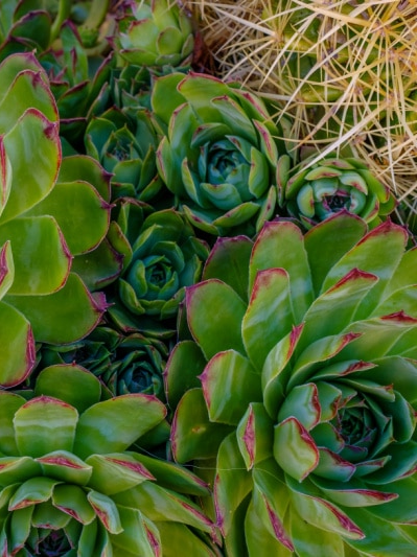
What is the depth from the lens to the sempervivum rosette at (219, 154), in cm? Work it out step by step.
Edge pixels: (219, 80), (219, 236)
Actual span across the view ≈ 4.9 cm
Span in pixels = 236 − 80 = 156 px
Focal length ≈ 1710 px
Distance from the camera = focal length × actual span ÷ span in pixels = 1710 × 4.9 ÷ 156 = 53.7 cm
